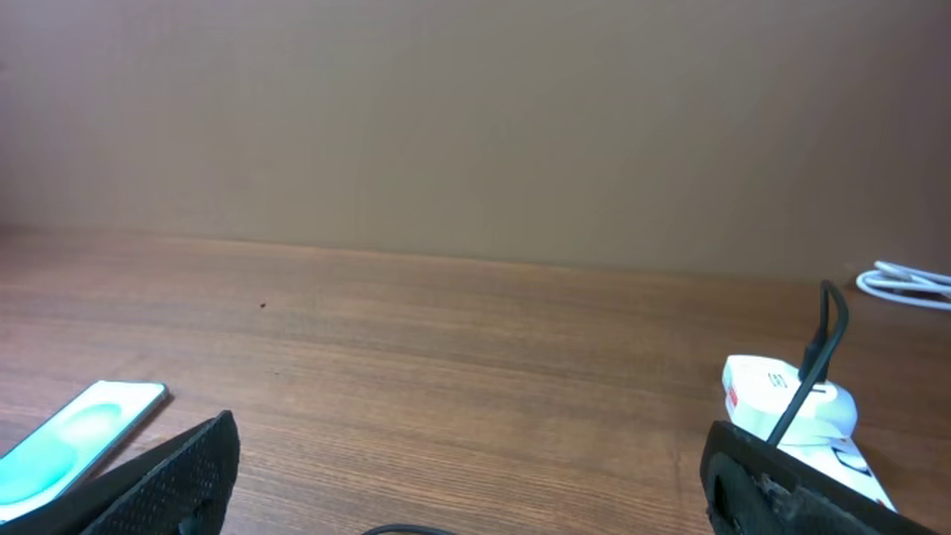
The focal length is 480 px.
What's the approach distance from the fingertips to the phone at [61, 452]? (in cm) 17.8 cm
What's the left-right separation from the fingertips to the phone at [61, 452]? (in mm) left: 290 mm
